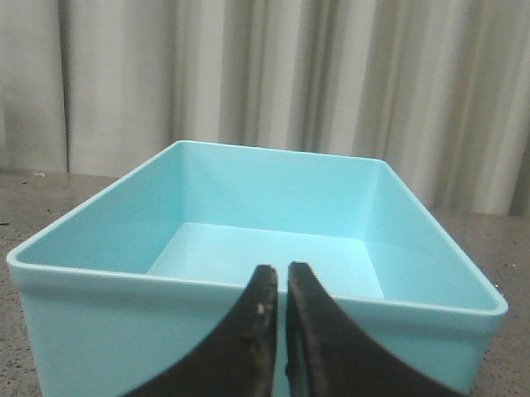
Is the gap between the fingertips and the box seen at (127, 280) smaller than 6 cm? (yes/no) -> no
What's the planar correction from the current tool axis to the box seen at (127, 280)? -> left by 6.9 cm, then down by 3.6 cm
